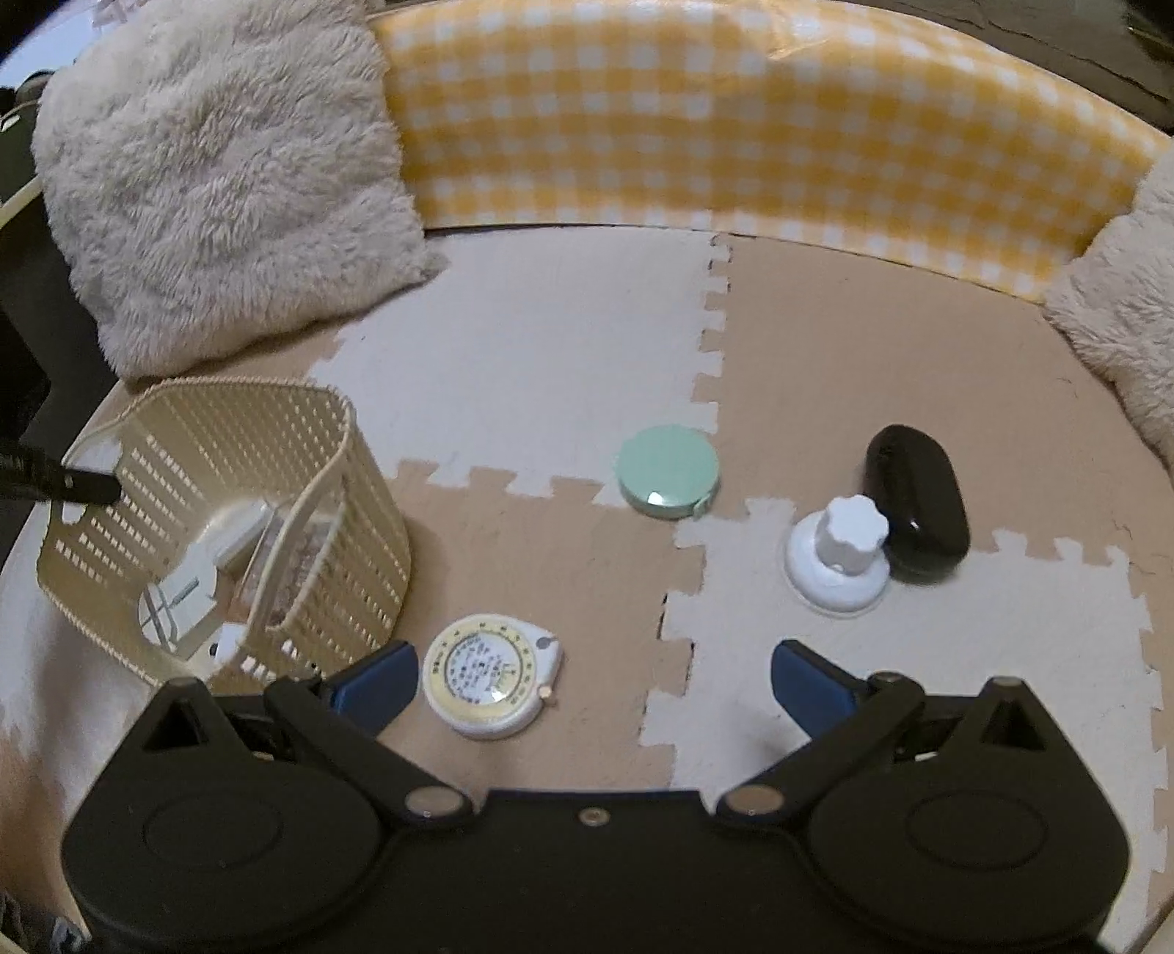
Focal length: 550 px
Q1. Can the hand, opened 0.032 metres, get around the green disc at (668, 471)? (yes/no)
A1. no

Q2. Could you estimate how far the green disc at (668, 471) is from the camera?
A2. Its depth is about 0.262 metres.

